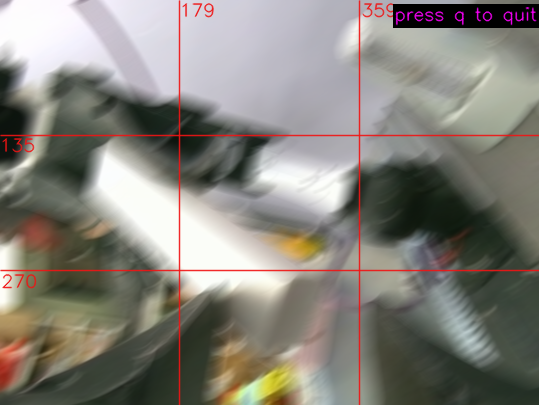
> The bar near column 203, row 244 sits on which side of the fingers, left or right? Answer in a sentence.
In the photo, the bar near column 203, row 244 is found to the left of the gripper.
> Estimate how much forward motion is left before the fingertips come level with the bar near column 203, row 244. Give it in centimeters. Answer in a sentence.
The approach depth from the fingertips to the bar near column 203, row 244 is about 2.2 centimetres.
